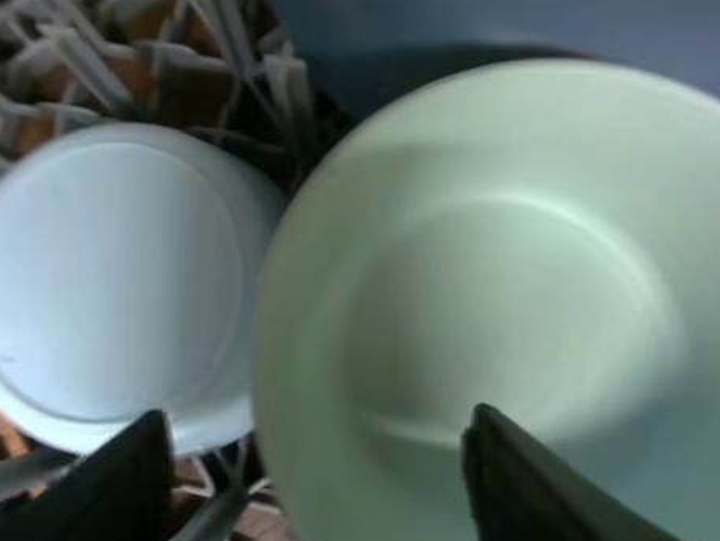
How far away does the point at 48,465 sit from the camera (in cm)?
18.7

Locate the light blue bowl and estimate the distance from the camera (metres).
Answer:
(100, 282), 0.140 metres

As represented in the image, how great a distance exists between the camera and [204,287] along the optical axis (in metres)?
0.141

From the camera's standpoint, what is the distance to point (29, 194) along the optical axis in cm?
14.4

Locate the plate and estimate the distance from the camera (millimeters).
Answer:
(523,26), 136 millimeters

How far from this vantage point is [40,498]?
0.061 meters

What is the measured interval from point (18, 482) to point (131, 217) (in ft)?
0.349

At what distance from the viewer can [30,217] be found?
14.3cm

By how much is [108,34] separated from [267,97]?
3.56 inches

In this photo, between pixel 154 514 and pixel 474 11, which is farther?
pixel 474 11

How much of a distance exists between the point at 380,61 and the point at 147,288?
94 mm

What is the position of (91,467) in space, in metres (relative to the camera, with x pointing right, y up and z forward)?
(-0.038, -0.028, 0.069)

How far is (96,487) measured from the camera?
0.213 ft

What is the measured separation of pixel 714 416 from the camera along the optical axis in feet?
0.457

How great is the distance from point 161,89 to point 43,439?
0.164 meters

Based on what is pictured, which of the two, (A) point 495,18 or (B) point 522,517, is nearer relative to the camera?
(B) point 522,517

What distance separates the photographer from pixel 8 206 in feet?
0.469

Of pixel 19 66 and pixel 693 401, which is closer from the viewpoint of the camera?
pixel 693 401

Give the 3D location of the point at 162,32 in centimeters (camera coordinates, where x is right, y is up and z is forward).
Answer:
(-9.4, 11.4, 23.7)
